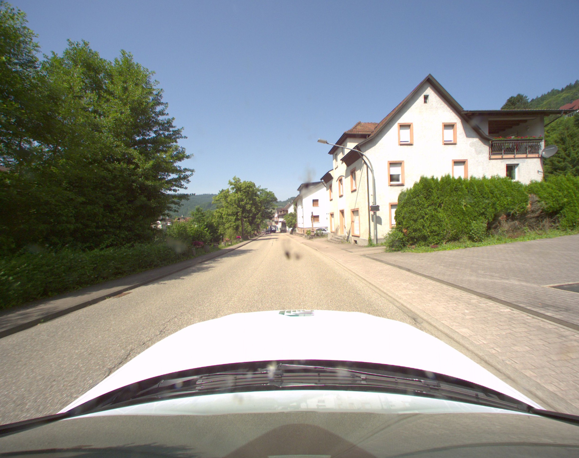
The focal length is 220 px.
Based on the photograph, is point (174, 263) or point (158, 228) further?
point (158, 228)

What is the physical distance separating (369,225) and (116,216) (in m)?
14.5

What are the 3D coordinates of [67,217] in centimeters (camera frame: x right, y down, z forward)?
(-833, -37, 798)

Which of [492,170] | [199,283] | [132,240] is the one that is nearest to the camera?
[199,283]

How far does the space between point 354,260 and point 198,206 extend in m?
47.8

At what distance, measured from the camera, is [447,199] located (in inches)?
433

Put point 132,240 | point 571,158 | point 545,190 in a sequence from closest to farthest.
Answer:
1. point 132,240
2. point 545,190
3. point 571,158

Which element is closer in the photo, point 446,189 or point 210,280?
point 210,280

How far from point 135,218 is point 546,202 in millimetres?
21430

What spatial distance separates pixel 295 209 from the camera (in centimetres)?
5656

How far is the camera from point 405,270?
22.8 feet

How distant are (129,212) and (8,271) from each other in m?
5.91

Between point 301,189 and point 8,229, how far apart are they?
40.8 m

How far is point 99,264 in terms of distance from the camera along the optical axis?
22.8 feet

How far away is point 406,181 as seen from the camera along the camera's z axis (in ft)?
51.6

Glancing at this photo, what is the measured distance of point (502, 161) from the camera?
16.5m

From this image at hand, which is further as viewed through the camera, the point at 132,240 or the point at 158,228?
the point at 158,228

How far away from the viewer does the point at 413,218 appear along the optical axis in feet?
35.2

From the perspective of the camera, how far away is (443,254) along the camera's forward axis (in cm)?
906

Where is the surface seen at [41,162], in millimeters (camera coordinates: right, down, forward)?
(-7113, -1808, 6119)

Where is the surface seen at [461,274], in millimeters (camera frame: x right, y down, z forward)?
(4527, 1249, 5840)

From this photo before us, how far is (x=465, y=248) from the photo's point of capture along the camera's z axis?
9.92 m

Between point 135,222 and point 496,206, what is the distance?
18.3 metres
